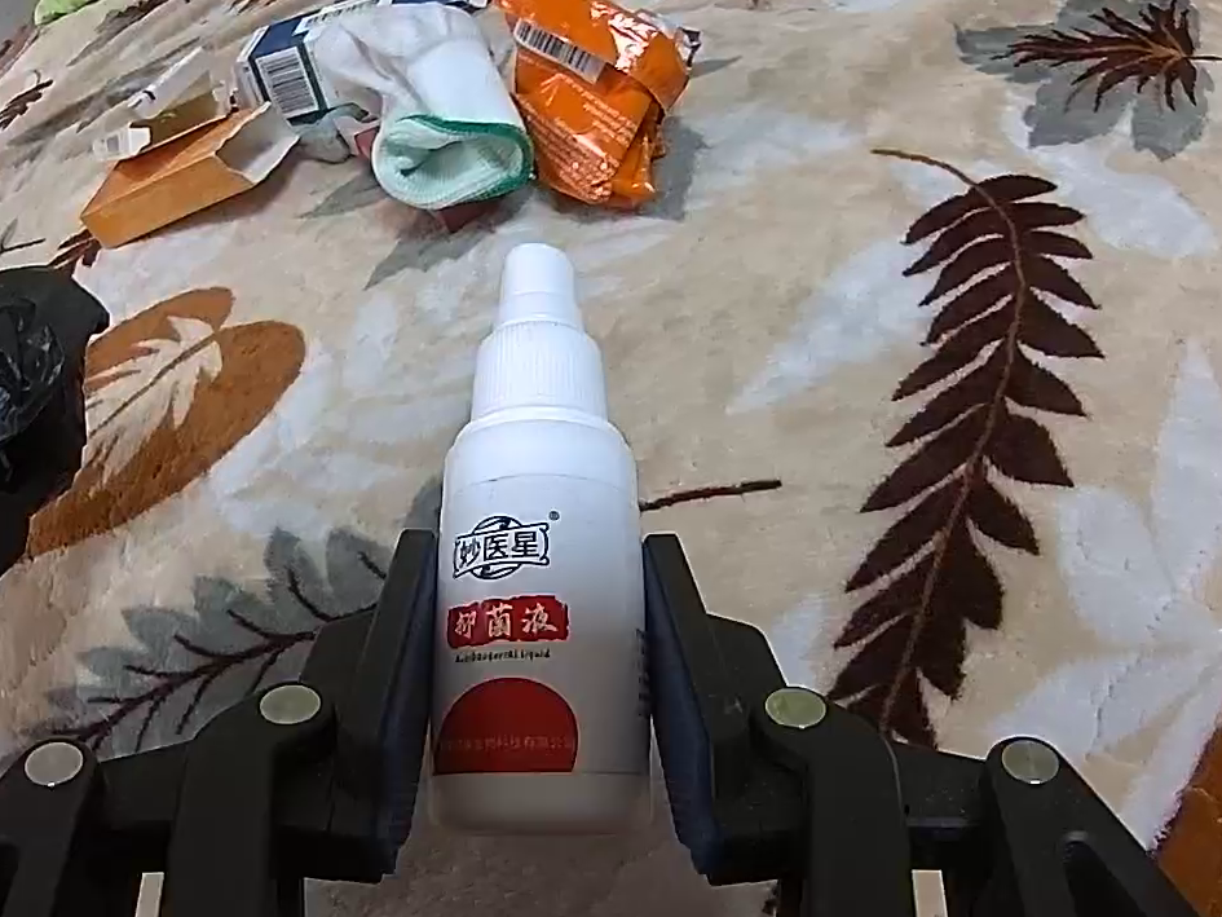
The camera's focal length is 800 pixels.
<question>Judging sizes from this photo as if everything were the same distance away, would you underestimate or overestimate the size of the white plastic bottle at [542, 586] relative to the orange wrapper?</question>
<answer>overestimate</answer>
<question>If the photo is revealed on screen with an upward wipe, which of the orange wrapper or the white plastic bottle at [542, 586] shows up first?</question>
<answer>the white plastic bottle</answer>
